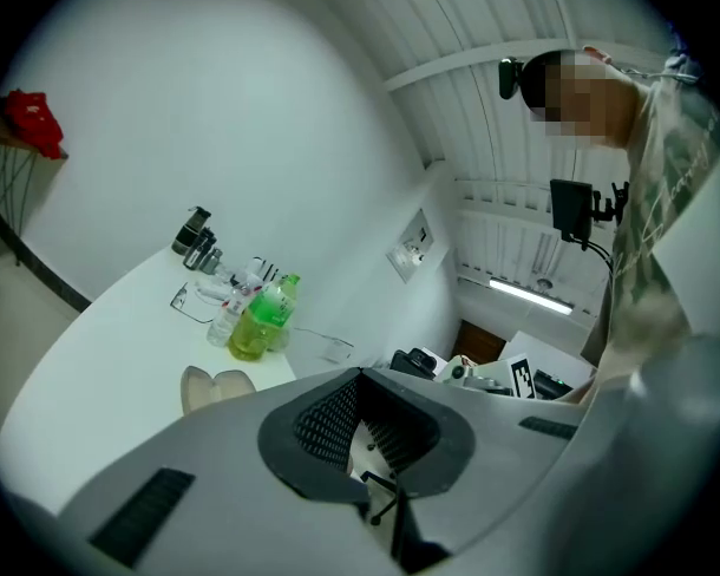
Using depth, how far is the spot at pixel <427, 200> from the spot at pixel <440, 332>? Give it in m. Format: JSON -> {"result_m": 3.00}
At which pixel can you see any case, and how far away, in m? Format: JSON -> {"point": [215, 387], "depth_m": 0.28}
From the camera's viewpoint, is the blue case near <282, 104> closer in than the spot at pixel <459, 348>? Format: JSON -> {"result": null}
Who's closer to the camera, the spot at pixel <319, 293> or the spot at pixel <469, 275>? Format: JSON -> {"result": "spot at pixel <319, 293>"}
